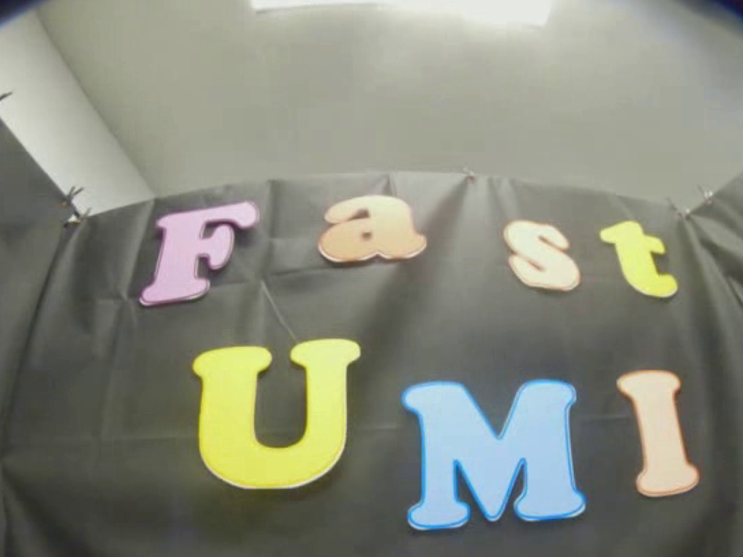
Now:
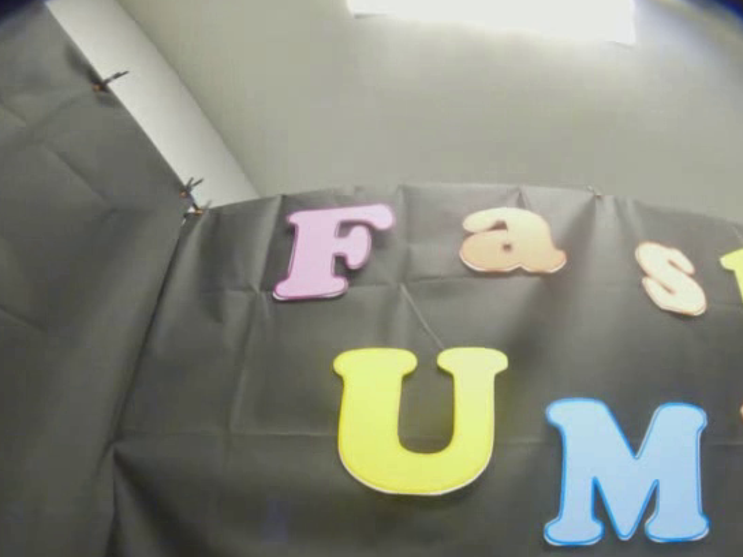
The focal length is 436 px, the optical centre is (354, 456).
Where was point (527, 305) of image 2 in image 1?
[386, 292]
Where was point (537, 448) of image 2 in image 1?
[395, 434]
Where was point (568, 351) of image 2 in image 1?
[427, 335]
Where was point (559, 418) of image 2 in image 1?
[416, 403]
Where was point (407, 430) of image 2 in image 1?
[263, 425]
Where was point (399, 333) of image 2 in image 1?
[257, 330]
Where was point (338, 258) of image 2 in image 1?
[201, 259]
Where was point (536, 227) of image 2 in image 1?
[398, 213]
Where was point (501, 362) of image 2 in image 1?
[355, 351]
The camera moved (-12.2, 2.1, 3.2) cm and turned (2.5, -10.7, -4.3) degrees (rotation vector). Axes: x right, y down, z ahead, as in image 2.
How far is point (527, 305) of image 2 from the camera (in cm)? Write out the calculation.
Match in image 1: (386, 292)
Lens distortion: too large to triangulate
Estimated depth: about 87.6 cm
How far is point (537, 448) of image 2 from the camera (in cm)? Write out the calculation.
Match in image 1: (395, 434)
Lens distortion: too large to triangulate
Estimated depth: about 79.5 cm
